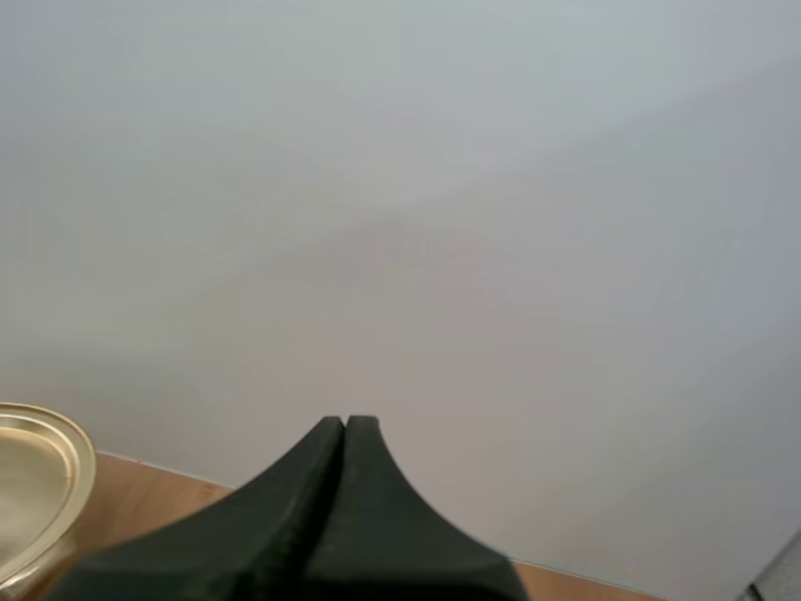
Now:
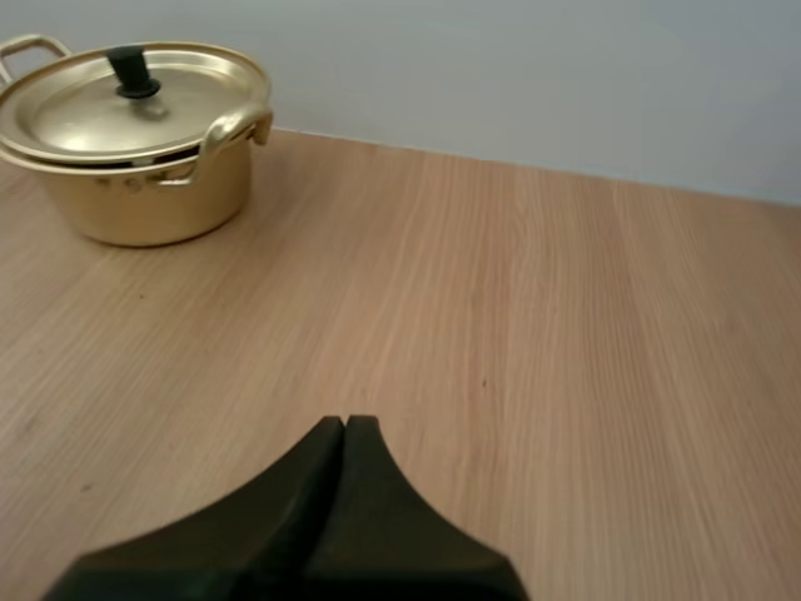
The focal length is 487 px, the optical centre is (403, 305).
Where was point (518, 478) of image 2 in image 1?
out of view
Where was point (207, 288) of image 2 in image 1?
out of view
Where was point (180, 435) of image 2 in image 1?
out of view
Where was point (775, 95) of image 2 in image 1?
[543, 500]
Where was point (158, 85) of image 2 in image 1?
out of view
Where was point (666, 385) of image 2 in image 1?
out of view
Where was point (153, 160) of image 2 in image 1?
out of view
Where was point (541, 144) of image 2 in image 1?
hidden
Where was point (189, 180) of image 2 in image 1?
out of view
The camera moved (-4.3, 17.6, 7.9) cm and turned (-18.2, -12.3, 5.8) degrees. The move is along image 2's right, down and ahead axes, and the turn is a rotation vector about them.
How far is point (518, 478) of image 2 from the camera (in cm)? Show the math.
Same point in image 1: out of view, so can't triangulate
Estimated depth: about 22.7 cm
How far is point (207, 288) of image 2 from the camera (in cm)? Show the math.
Same point in image 1: out of view, so can't triangulate
Estimated depth: about 29.9 cm
